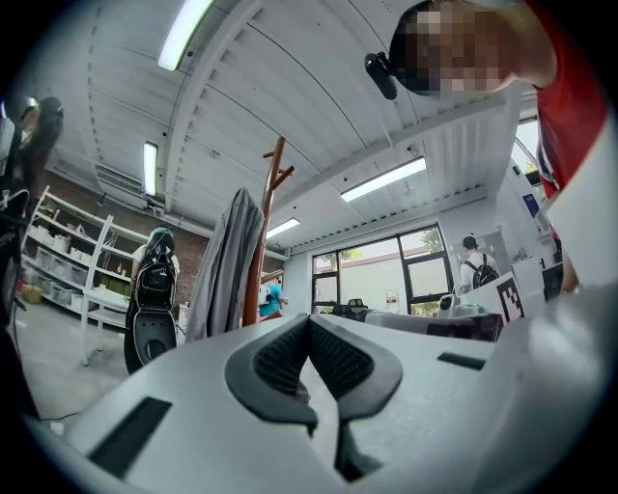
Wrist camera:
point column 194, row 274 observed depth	291.1 centimeters
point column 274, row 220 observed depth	335.2 centimeters
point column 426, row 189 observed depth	214.5 centimeters
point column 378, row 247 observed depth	350.1 centimeters
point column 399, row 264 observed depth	304.4 centimeters
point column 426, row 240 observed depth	274.8 centimeters
